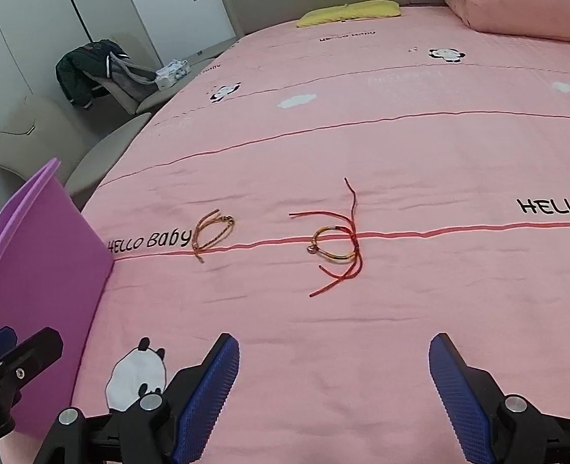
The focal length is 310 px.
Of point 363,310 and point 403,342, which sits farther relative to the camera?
point 363,310

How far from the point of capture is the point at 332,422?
192mm

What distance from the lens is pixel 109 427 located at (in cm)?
6.6

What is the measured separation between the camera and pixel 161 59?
1846mm

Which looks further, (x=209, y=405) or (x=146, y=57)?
(x=146, y=57)

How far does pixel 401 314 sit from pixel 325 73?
0.635m

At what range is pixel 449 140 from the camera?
367 mm

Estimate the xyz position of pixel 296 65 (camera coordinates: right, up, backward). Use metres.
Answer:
(0.017, 0.470, -0.789)

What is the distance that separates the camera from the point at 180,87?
1.195 m

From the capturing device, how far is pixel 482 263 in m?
0.235

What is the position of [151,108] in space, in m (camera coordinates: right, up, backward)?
(-0.641, 0.582, -1.281)

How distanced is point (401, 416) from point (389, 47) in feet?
2.879

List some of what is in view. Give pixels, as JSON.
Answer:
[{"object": "brown braided bracelet", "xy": [213, 229]}, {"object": "purple plastic tub", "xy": [24, 305]}]

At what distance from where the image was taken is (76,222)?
0.366 meters

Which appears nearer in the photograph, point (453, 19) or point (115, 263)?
point (115, 263)

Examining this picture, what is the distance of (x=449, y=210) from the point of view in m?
0.289

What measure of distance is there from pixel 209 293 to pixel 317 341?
13.4 cm

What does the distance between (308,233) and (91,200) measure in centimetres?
60.6
